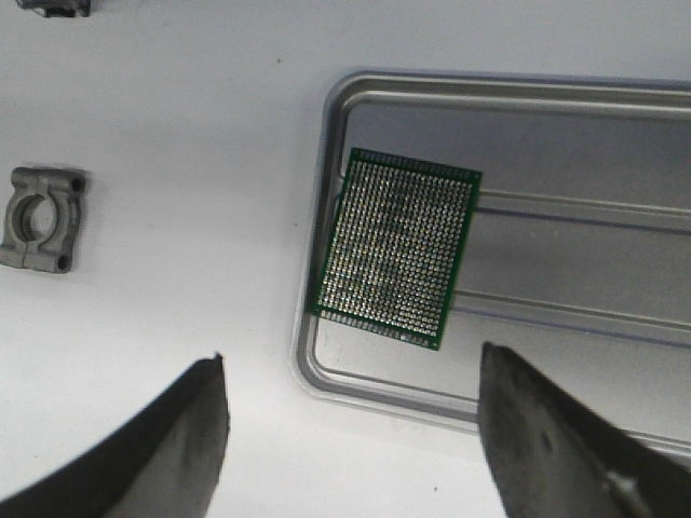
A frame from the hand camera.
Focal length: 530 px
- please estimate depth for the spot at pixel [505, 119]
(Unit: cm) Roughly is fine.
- The spot at pixel [505, 119] sits about 23 centimeters away.
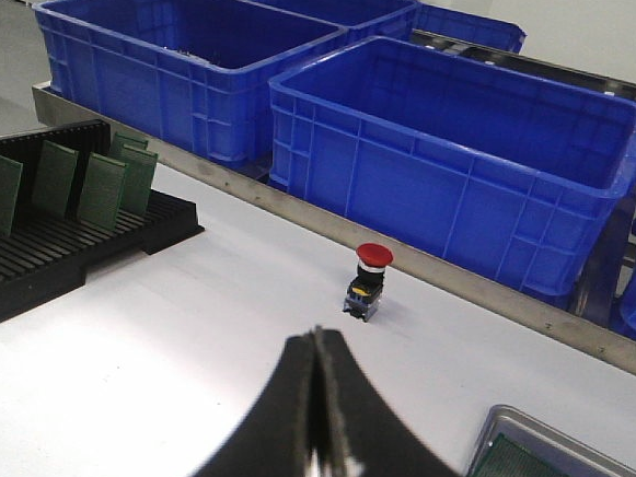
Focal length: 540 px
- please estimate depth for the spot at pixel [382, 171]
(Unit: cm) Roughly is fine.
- The spot at pixel [382, 171] sits about 65 centimeters away.
